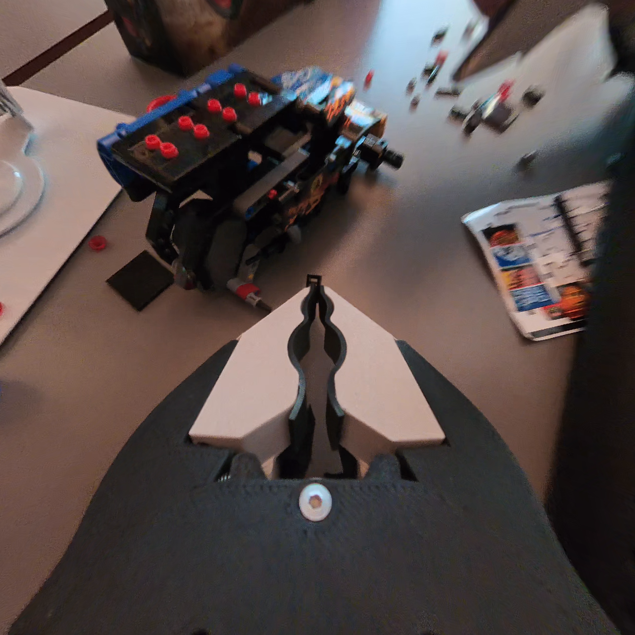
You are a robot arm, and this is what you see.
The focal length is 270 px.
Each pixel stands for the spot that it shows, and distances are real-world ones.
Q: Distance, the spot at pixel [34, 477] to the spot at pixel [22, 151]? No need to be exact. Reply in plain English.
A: About 23 cm apart.
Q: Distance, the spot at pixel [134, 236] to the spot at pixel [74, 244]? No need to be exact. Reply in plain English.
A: About 4 cm apart.
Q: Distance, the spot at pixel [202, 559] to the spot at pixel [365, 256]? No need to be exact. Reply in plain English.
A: About 18 cm apart.
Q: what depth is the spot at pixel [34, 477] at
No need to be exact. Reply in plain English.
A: 14 cm.
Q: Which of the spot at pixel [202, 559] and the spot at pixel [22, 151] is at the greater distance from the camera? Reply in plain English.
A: Probably the spot at pixel [22, 151].
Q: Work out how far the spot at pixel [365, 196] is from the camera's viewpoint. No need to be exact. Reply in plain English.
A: Roughly 21 cm from the viewpoint.
